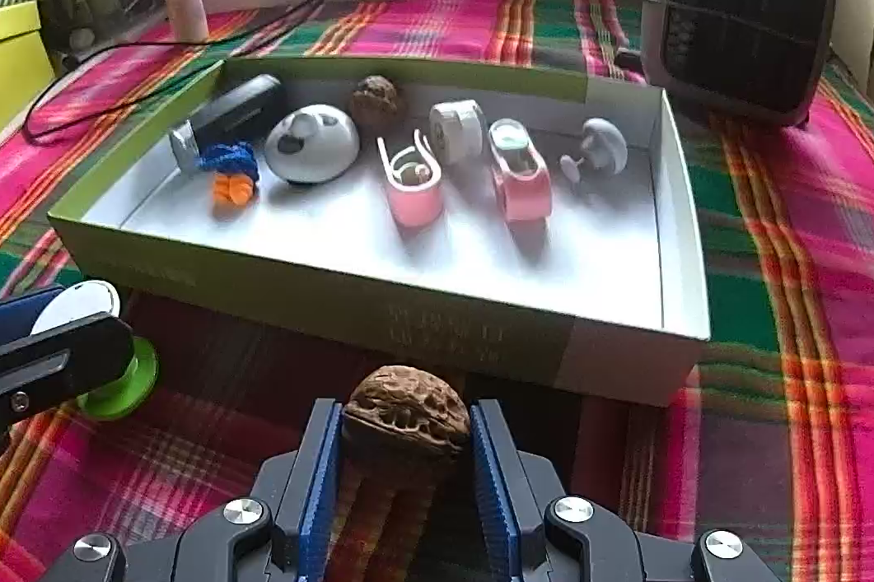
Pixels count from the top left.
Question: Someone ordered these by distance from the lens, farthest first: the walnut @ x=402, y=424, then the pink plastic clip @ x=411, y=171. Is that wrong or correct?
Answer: wrong

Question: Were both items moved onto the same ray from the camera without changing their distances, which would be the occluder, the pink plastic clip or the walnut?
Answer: the walnut

